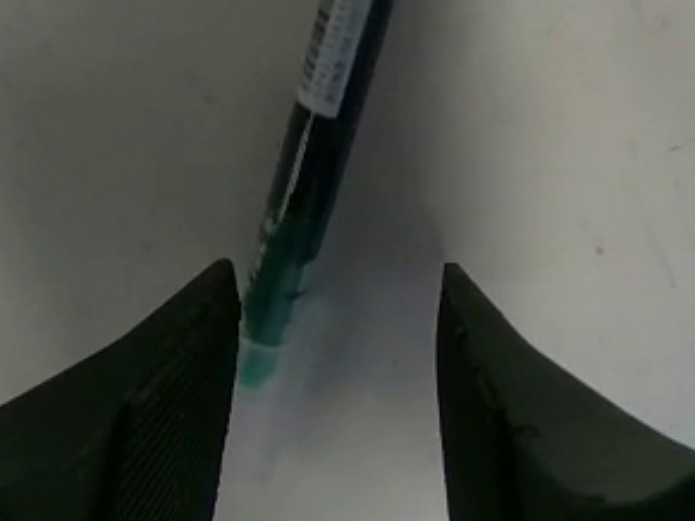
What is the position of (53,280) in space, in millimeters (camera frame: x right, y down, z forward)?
(-49, 3, 158)

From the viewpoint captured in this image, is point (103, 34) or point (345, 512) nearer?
point (103, 34)

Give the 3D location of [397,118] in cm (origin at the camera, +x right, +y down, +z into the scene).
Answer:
(0.7, -2.1, 13.5)

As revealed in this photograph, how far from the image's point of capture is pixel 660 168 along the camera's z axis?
5.43 inches

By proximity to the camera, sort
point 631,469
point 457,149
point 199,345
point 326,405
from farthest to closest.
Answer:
point 326,405
point 457,149
point 199,345
point 631,469

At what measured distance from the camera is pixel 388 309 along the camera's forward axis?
0.157m

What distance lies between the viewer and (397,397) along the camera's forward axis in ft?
0.556

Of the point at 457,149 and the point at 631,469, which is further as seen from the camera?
the point at 457,149

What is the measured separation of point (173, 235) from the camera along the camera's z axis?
0.494ft

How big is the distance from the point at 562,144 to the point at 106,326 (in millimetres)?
83

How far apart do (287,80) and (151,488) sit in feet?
0.205

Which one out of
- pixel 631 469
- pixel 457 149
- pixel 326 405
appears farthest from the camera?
pixel 326 405

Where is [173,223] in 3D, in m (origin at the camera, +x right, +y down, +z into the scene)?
(-0.028, -0.006, 0.149)

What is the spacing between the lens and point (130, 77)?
13.4 centimetres

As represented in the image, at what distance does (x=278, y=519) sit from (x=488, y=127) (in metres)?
0.096

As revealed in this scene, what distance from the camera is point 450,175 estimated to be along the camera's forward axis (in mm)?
141

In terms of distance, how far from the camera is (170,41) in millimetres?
130

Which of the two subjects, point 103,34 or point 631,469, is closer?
point 631,469

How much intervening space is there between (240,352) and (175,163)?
33 mm

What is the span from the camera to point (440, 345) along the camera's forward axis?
138 mm

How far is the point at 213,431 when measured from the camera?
129mm

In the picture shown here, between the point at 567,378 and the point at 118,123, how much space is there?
0.077 metres

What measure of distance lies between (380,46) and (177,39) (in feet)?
0.094
